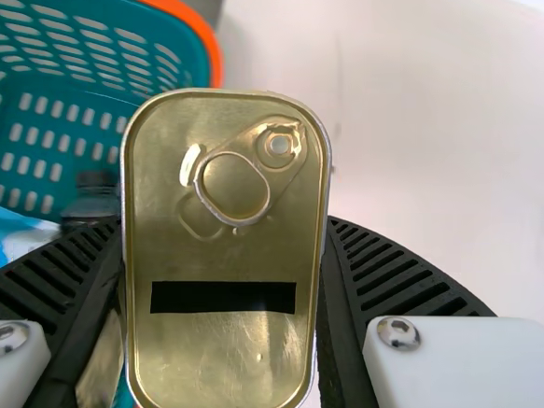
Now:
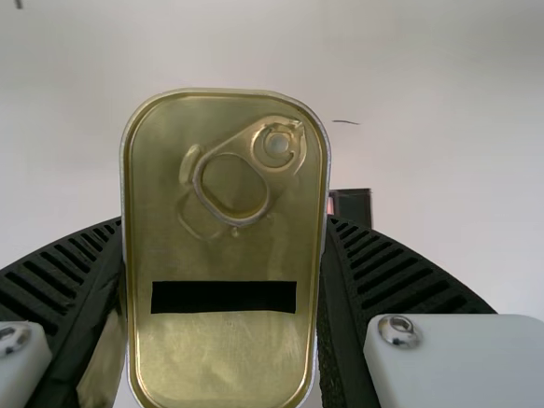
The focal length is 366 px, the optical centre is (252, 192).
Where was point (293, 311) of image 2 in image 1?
moved
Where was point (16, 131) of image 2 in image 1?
hidden
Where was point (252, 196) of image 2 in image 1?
moved
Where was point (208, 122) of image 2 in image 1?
moved
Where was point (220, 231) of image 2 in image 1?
moved
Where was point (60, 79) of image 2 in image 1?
hidden
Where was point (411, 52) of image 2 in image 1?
out of view
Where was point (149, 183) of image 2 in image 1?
moved
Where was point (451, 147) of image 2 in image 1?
out of view
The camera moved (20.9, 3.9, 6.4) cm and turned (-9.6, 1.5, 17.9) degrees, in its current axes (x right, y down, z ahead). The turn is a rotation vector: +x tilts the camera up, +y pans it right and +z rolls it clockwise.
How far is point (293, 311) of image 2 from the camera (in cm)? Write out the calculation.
Same point in image 1: it moved, so can't triangulate
Estimated depth: about 10.6 cm
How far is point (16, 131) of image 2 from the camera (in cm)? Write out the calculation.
Same point in image 1: hidden, so can't triangulate
Estimated depth: about 25.5 cm
